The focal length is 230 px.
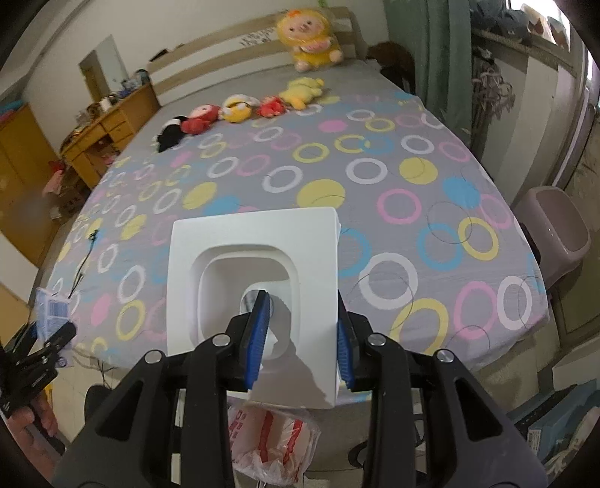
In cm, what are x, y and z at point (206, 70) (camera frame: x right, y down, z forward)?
(-79.3, -143.6, 143.0)

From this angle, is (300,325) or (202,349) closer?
(202,349)

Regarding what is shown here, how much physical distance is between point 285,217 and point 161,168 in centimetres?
95.4

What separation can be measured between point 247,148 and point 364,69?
1.06m

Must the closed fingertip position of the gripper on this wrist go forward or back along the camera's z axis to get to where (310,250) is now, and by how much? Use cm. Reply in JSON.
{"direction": "back", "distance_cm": 2.5}

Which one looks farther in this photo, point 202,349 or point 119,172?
point 119,172

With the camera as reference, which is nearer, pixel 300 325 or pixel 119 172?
pixel 300 325

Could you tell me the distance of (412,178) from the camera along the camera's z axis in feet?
1.66

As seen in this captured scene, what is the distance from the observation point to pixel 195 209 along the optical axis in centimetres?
59.1

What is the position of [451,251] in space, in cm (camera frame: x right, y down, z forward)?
(29.2, 2.0, 37.8)

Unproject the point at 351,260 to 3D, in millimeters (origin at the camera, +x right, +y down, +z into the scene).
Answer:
(93, 35, 414)

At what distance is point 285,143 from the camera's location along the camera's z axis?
70.3cm

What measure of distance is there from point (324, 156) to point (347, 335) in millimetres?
604

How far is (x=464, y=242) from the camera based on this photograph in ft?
1.25

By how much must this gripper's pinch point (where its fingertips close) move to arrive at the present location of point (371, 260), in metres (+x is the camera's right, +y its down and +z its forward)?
(0.129, -0.002, 0.278)

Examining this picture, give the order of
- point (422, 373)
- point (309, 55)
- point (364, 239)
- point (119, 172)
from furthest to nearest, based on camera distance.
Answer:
point (309, 55) > point (119, 172) > point (364, 239) > point (422, 373)

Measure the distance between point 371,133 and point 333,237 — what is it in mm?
684

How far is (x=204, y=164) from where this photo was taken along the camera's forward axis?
2.397 ft

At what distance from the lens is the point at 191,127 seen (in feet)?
2.94

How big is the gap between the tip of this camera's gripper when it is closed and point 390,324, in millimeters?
265

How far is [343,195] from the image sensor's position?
51.6cm

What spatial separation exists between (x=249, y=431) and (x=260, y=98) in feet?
4.79

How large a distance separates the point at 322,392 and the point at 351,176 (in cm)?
52.4

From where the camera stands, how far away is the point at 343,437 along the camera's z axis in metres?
0.54

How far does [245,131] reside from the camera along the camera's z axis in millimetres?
819

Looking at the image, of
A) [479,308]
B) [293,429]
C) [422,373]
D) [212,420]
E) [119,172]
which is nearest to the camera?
[212,420]

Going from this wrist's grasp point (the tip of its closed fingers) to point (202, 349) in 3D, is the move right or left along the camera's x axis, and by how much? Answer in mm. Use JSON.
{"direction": "left", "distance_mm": 35}
